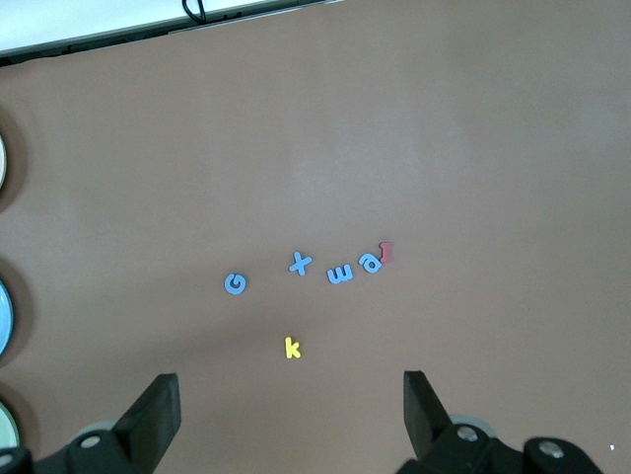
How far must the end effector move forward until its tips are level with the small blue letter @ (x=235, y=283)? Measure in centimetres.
43.0
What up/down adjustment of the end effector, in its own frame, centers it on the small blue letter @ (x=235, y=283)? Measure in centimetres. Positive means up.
-6.1
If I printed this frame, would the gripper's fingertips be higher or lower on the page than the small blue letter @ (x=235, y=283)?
lower
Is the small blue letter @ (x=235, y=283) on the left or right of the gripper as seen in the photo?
left
